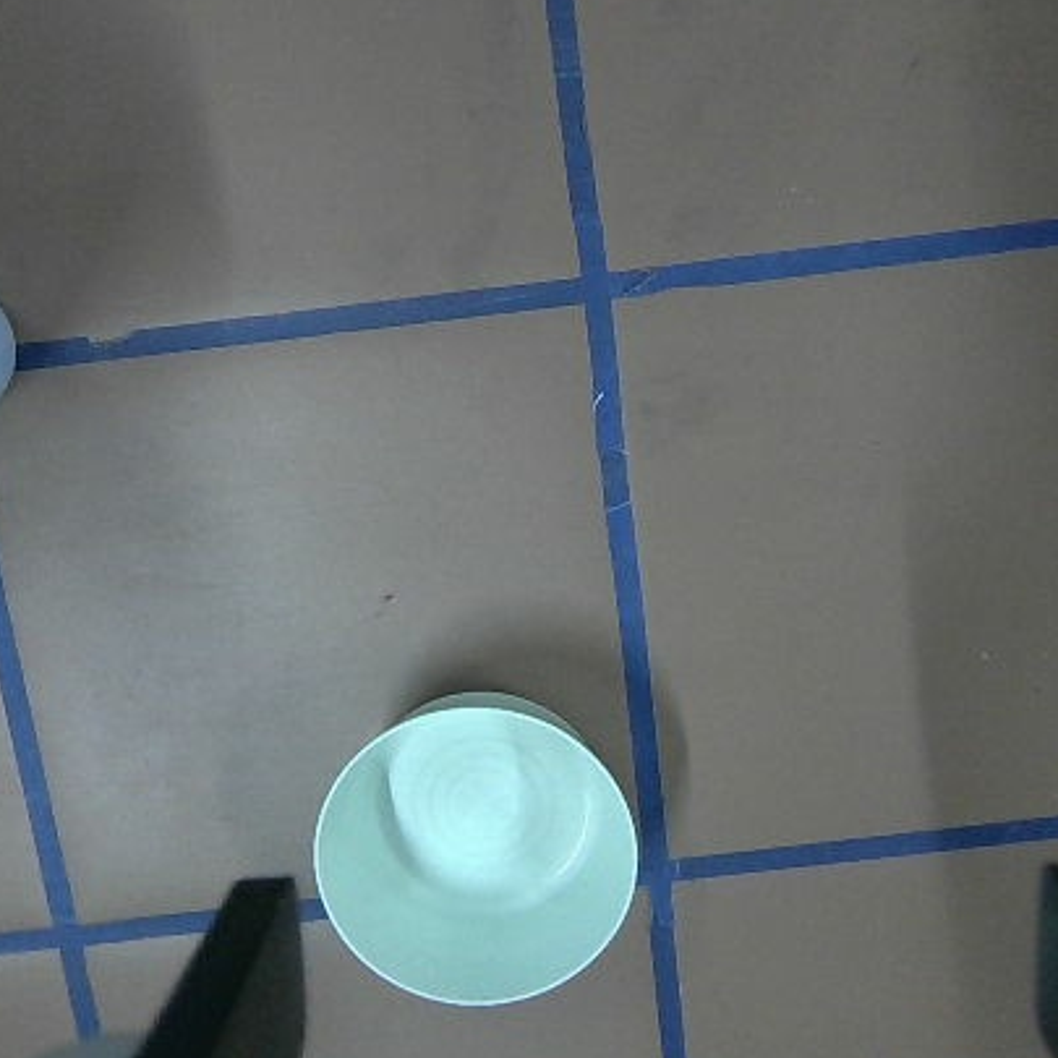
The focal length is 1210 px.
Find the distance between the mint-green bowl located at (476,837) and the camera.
49.4 cm.
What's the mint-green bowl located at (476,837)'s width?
11.9 cm.
